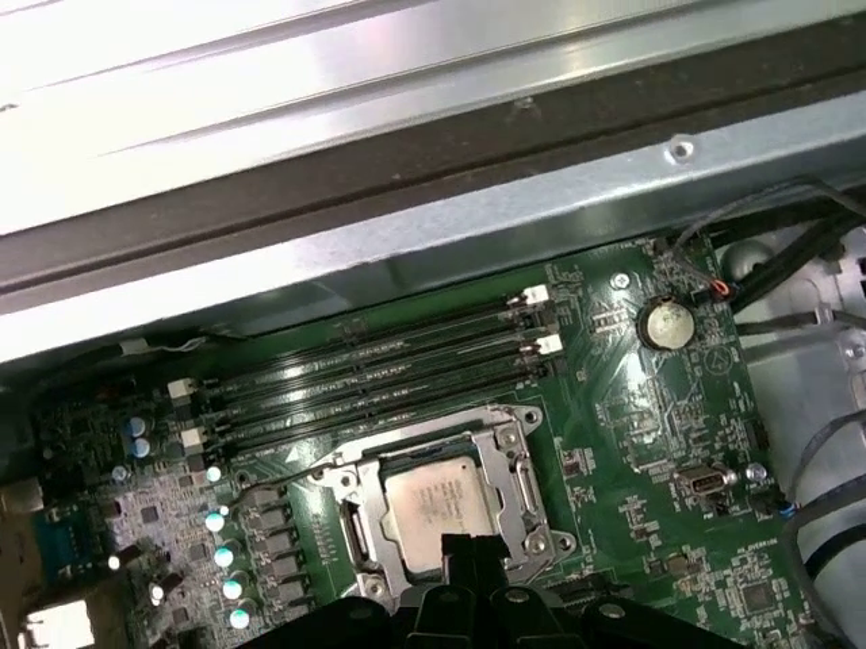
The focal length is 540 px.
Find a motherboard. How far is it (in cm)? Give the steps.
Pixel: (558, 406)
Endpoints: (41, 444), (766, 444)
Size in pixels = 766 − 41 = 725 px
Real size ≈ 30.7 cm
Depth = focal length × real size / size in pixels = 540 × 30.7 / 725 = 22.9 cm
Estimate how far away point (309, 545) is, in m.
0.228
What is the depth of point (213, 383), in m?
0.225
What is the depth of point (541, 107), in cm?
8.1
